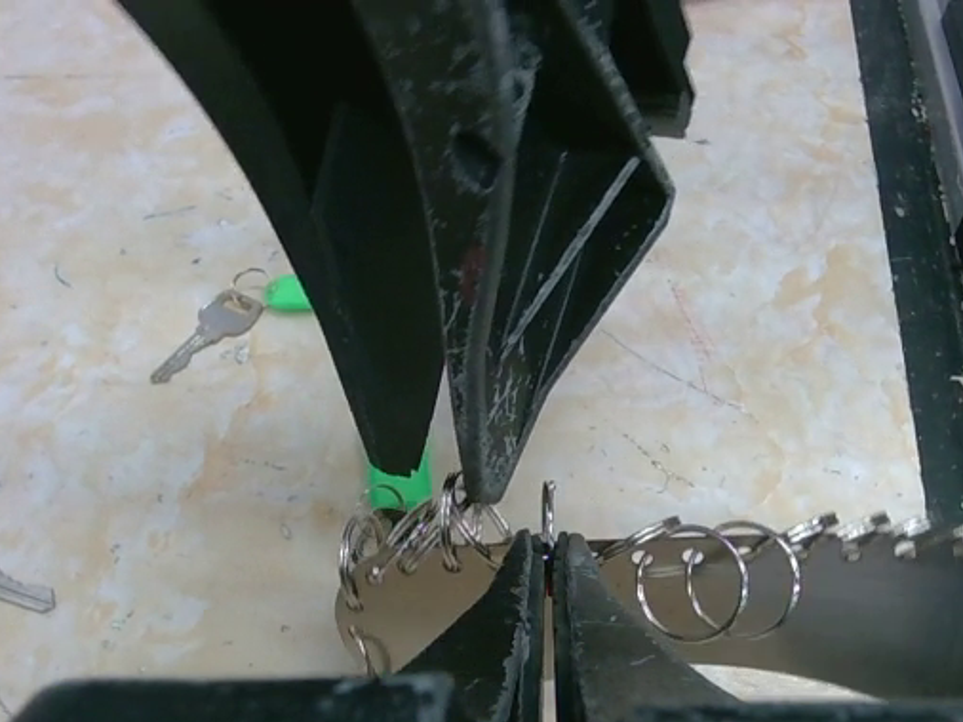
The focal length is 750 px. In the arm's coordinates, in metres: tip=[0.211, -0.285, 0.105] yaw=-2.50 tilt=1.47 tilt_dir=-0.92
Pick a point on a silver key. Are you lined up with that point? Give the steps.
Silver key: at (231, 313)
Where the gripper would land if lowered vertically: (576, 695)
Error right in the image ≈ -0.143 m
Error up in the image ≈ 0.156 m
Image right, in the arm's axes = (cos(yaw), sin(yaw)) = (cos(-2.50), sin(-2.50)) = (-0.801, -0.598)
Image up, in the arm's axes = (-sin(yaw), cos(yaw)) = (0.598, -0.801)
Move = error right × image right + error up × image up = -0.143 × (-0.801, -0.598) + 0.156 × (0.598, -0.801) = (0.208, -0.039) m
Target = tip + move = (0.211, -0.285) + (0.208, -0.039) = (0.419, -0.324) m
Distance to move = √(0.208² + (-0.039)²) = 0.212 m
Lined up (within 0.02 m)? 0.212 ≥ 0.02, so no
